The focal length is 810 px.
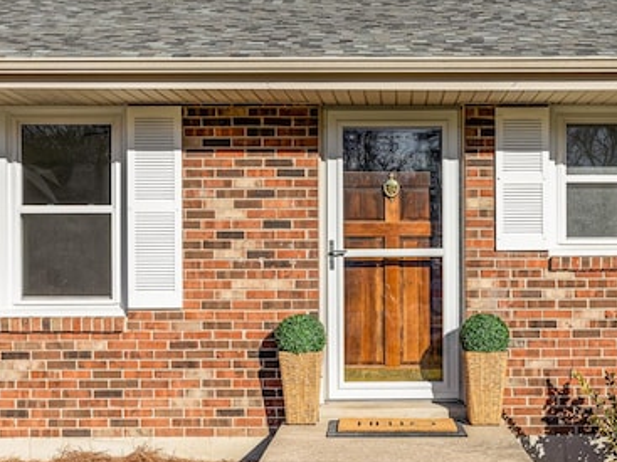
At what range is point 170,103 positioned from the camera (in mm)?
5531

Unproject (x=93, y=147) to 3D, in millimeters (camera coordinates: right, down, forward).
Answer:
(-1449, -566, 5731)

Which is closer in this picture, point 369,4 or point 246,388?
point 246,388

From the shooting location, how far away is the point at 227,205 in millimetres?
5539

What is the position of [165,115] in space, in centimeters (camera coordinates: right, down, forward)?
(-94, -76, 555)

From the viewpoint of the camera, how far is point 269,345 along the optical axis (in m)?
5.45

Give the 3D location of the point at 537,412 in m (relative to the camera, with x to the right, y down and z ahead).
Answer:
(1.52, 1.21, 5.25)

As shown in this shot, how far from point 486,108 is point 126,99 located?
2.36 m

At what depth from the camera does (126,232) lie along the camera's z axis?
221 inches

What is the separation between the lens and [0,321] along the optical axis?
18.3ft

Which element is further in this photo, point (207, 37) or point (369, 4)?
point (369, 4)

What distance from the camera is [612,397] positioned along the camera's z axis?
483 centimetres

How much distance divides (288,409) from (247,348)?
0.54 m

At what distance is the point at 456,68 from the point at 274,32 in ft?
4.89

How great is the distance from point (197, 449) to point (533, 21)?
12.7ft

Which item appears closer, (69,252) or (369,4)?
(69,252)

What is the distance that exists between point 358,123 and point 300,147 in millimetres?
465

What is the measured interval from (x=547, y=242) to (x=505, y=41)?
136cm

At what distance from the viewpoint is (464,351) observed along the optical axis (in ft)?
16.6

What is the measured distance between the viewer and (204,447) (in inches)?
214

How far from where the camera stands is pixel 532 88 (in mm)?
4938
